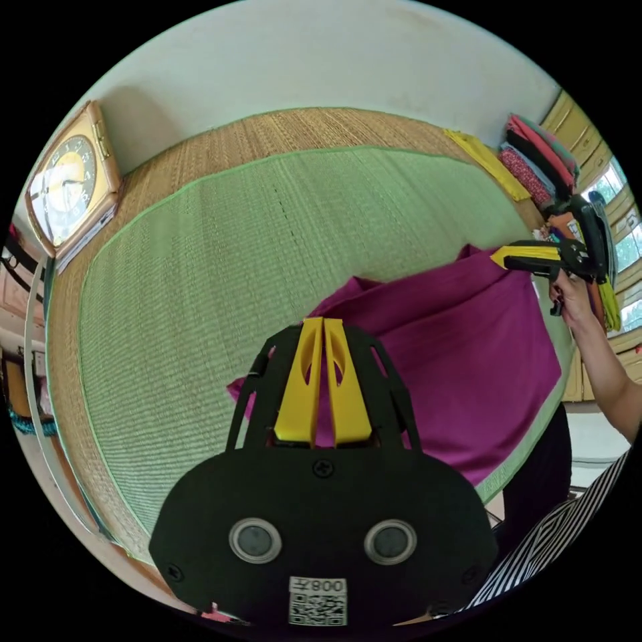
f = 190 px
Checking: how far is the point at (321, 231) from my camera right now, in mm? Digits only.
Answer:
204
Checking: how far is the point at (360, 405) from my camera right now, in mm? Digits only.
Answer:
72
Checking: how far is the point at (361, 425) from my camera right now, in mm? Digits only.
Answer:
64
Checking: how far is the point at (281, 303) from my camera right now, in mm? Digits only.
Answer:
185
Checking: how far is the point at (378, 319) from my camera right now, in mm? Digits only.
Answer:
181
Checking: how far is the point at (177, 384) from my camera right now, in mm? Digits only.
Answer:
156
